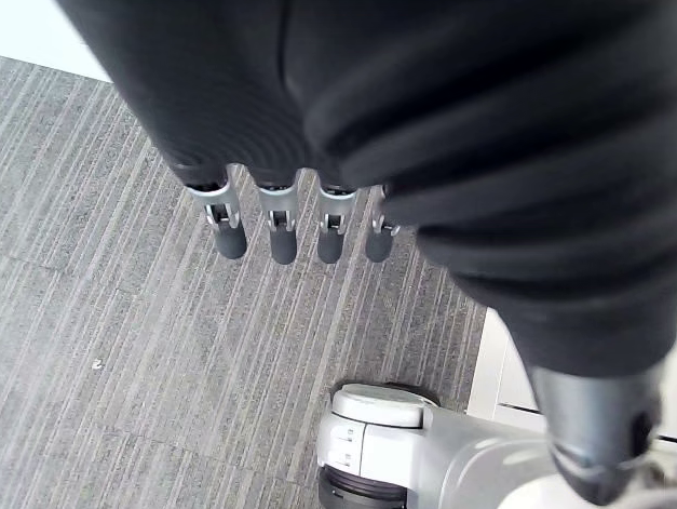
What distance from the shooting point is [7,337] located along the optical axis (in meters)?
0.58

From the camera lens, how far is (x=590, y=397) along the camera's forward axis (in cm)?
9.9

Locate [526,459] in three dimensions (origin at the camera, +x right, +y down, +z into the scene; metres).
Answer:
(0.102, 0.112, 0.173)

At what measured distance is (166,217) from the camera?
0.64 metres

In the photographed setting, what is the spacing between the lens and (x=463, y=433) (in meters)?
0.24

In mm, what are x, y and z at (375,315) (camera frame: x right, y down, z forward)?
(68, 110, 593)

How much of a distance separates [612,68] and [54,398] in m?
0.78

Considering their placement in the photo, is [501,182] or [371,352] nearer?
[501,182]

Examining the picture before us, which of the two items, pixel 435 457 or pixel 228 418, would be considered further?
pixel 228 418

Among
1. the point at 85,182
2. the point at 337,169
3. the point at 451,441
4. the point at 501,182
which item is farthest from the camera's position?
the point at 85,182

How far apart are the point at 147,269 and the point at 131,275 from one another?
1.16 inches

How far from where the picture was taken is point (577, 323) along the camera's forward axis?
7.8 cm

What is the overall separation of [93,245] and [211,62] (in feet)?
2.30

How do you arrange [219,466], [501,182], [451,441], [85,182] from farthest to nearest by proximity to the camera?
[85,182]
[219,466]
[451,441]
[501,182]

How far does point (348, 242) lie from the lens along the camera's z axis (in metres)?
0.61

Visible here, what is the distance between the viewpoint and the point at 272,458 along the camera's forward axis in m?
0.55

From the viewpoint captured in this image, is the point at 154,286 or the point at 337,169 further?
the point at 154,286

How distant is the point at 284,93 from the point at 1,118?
91.4 centimetres

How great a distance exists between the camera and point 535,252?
66 millimetres

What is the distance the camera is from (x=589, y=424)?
10.5 centimetres

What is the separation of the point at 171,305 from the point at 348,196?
53.4 centimetres

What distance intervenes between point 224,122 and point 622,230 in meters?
0.09

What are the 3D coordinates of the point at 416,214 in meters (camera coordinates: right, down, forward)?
(0.018, -0.009, 0.077)
